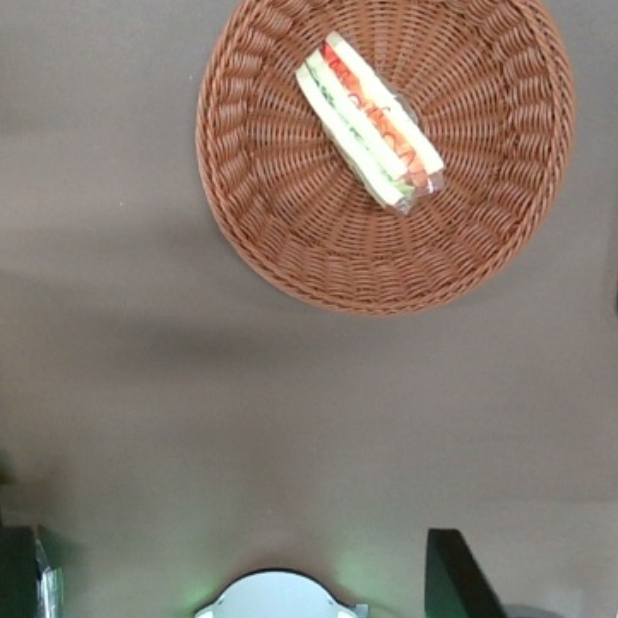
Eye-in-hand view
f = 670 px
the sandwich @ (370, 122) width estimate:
53 mm
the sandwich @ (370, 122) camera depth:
475 mm
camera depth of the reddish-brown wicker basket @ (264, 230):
570 mm
